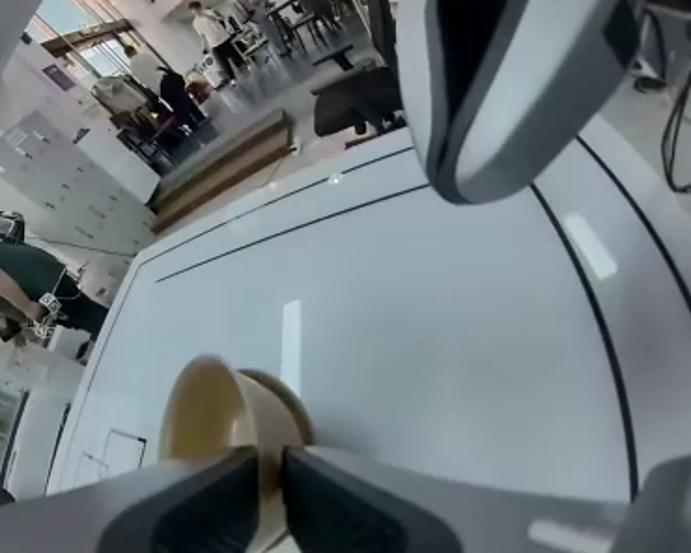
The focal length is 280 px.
Measured from the camera, the spot at <94, 146> is 2.05 m away.
From where the picture was taken, the spot at <60, 124> is about 1.99 m away.
Weighing the spot at <51, 225> against the spot at <178, 152> for camera distance, the nearer is the spot at <51, 225>.
Looking through the camera, the spot at <366, 439> is about 0.17 m away.
